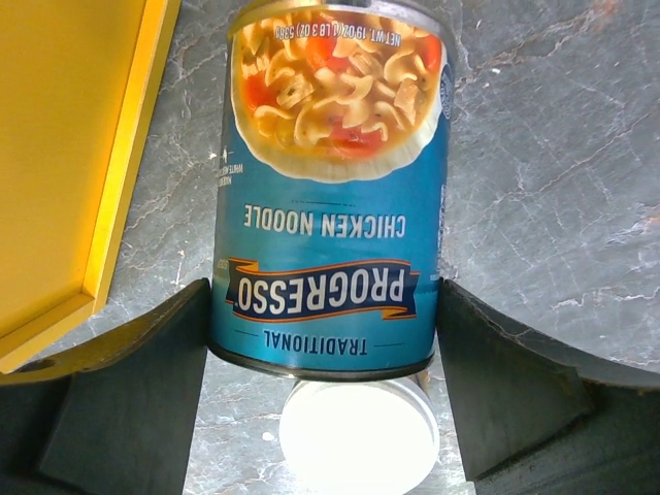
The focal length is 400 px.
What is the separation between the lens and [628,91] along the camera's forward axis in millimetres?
181

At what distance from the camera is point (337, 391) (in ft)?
0.510

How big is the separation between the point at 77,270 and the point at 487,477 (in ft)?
0.705

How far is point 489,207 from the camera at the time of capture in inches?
7.97

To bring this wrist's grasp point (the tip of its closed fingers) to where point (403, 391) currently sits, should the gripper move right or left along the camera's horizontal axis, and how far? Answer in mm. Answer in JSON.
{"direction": "right", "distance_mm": 30}

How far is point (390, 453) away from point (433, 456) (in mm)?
17

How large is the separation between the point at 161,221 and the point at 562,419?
20.9 centimetres

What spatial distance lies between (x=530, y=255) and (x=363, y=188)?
5.30 inches

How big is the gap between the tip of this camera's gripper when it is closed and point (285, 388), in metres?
0.122

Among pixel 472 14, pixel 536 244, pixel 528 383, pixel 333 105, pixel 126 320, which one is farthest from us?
pixel 126 320

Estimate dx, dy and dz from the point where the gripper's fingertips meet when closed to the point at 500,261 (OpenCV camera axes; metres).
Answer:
(0.091, -0.010, 0.060)

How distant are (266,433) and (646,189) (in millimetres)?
252

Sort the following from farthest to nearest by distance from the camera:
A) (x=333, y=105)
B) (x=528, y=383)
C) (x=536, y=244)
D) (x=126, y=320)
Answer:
(x=126, y=320) > (x=536, y=244) > (x=333, y=105) > (x=528, y=383)

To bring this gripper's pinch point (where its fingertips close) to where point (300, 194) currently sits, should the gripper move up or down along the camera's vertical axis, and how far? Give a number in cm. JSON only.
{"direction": "up", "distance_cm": 3.2}

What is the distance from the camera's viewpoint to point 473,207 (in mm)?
203

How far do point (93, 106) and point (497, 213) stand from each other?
193 millimetres

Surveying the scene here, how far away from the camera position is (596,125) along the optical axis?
18.6cm

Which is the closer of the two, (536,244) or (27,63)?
(27,63)

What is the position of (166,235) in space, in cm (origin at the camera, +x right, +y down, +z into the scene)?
(-9.2, -0.7, 22.5)

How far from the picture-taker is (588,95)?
0.183 metres

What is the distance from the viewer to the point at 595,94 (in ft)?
0.598

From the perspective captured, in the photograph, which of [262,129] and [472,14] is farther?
[472,14]

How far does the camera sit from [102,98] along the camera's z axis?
0.572 ft

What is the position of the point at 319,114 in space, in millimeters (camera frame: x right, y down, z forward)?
(-3, -36, 110)

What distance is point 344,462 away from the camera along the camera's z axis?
0.541 feet

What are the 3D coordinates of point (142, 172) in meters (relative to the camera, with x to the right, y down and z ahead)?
(-0.101, -0.041, 0.216)

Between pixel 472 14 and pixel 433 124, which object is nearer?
pixel 433 124
